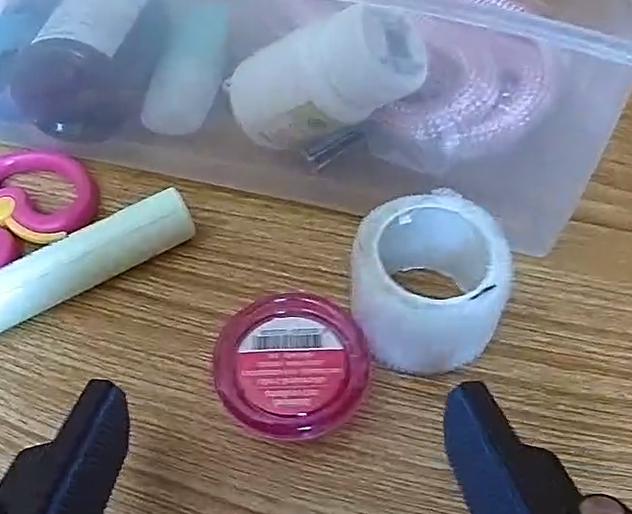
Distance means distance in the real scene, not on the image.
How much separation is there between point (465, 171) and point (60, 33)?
11.2 centimetres

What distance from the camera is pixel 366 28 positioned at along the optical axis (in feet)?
0.383

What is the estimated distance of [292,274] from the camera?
160 millimetres

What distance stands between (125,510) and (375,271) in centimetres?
7.8

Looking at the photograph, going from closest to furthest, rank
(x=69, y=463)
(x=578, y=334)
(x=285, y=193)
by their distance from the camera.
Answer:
1. (x=69, y=463)
2. (x=578, y=334)
3. (x=285, y=193)

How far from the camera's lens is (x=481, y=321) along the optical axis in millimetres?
126

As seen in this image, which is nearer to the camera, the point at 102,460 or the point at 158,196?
the point at 102,460

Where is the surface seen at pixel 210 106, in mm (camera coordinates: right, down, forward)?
(-27, -39, 150)

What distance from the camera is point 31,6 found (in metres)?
0.132

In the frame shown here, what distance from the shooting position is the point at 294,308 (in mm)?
140

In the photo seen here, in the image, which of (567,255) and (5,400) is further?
(567,255)

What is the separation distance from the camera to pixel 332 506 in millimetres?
122

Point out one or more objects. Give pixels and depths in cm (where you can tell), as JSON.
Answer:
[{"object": "pink jar", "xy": [292, 365], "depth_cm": 13.1}, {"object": "pale stick", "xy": [26, 296], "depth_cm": 14.3}, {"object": "clear bin", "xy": [602, 12]}, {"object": "tape roll", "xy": [429, 286]}]

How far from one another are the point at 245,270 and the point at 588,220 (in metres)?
0.105

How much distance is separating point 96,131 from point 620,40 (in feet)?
0.480

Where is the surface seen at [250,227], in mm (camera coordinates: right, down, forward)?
(-19, -9, 171)

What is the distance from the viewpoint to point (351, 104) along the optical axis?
136mm

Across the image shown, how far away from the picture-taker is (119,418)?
106mm
